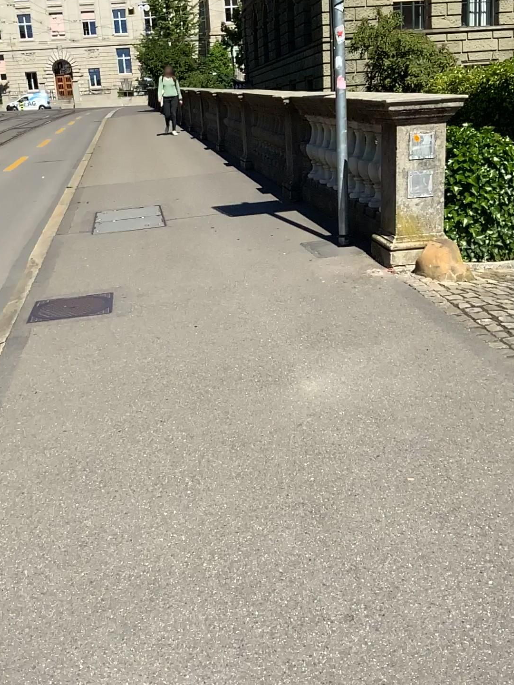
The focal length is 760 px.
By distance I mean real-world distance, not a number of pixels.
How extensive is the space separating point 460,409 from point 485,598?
1137mm

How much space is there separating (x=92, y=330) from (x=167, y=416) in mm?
1319

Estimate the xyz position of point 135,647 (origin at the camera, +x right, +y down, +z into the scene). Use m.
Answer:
(-0.30, 0.75, 1.88)

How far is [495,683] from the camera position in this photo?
169 centimetres

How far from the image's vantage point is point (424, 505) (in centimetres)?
238

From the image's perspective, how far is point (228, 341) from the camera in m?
3.97

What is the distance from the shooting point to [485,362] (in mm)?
3430

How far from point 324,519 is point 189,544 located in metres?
0.42

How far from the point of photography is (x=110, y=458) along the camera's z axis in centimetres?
282

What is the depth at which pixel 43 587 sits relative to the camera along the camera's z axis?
2.13m

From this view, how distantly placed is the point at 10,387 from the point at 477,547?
2.31 m

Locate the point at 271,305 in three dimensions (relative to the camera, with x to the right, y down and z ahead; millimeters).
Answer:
(84, -221, 4560)

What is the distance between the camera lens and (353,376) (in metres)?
3.39

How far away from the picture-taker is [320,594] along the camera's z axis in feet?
6.60

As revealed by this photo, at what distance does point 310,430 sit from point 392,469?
0.42 m

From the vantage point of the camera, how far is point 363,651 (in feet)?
5.93

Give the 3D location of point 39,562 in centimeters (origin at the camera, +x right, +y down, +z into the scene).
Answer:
(-64, 65, 224)
